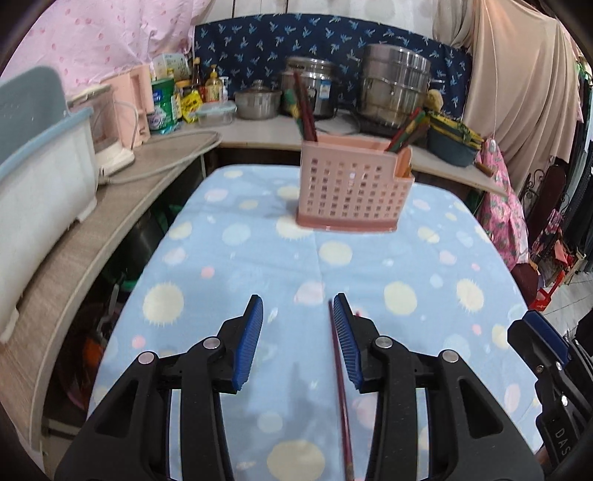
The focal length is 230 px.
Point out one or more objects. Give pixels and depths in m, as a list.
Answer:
- pink basket (352, 188): 0.328 m
- dotted blue cloth (407, 266): 0.324 m
- dark red chopstick (341, 388): 0.195 m

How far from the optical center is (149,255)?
505 mm

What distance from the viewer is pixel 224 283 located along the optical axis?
28.5cm

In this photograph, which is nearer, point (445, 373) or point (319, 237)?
point (445, 373)

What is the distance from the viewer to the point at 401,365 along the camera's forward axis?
6.1cm

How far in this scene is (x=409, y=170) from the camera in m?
0.34

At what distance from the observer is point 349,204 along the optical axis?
0.35 meters

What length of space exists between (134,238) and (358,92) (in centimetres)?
88.6

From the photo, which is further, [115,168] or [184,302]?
[115,168]

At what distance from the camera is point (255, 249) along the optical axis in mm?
334

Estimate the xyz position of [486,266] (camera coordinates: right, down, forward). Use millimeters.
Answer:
(370, 52, 329)

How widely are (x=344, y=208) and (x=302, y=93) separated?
188 mm

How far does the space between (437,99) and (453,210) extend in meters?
0.60

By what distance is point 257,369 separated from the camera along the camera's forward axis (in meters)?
0.21

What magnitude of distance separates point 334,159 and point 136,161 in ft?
1.50

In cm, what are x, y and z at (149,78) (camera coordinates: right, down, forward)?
(-39.3, -43.1, 39.4)

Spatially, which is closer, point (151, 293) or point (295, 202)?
point (151, 293)

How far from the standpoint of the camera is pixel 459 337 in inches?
9.12
